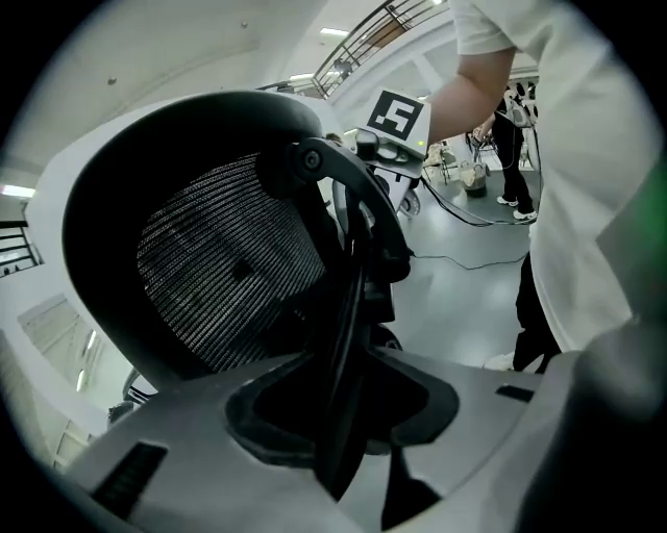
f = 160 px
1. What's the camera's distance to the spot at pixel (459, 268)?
roughly 117.8 cm
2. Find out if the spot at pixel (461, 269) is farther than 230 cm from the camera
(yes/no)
no
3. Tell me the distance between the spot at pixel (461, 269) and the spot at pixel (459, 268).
roughly 2.4 cm
